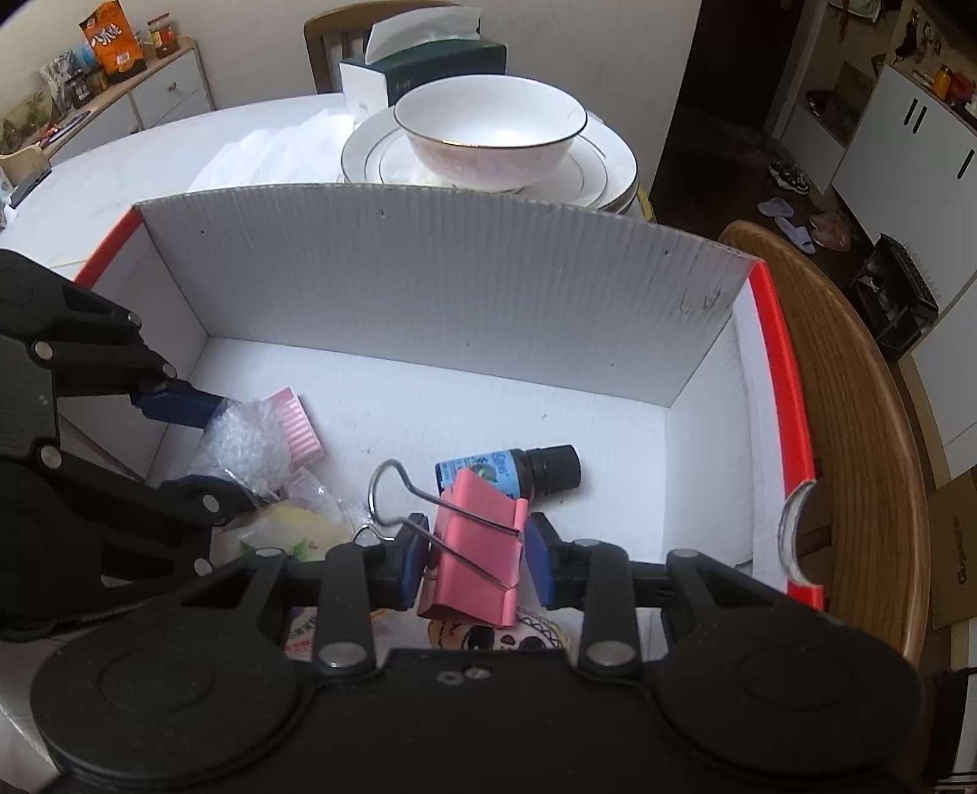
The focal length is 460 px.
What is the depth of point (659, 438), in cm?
22.0
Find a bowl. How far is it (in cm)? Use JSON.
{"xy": [493, 133], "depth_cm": 26.0}
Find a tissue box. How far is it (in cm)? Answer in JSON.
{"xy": [374, 87], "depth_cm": 31.8}
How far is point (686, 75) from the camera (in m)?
1.832
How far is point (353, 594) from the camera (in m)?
0.074
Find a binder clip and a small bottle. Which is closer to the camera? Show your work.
Binder clip: pixel (469, 582), depth ≈ 13.7 cm
Small bottle: pixel (534, 473), depth ≈ 18.6 cm
Depths: 13.7 < 18.6
Answer: binder clip
